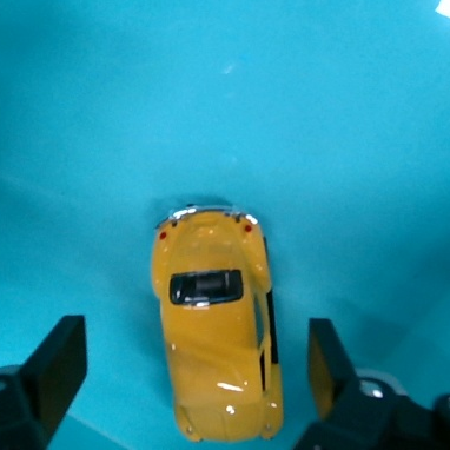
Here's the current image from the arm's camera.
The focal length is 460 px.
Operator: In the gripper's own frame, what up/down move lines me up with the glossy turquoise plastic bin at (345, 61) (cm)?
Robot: Up: 9.8 centimetres
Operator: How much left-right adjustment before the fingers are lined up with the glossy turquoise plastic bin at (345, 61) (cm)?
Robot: Right: 5.4 centimetres
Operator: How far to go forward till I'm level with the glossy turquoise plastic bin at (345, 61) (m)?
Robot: 0.017 metres
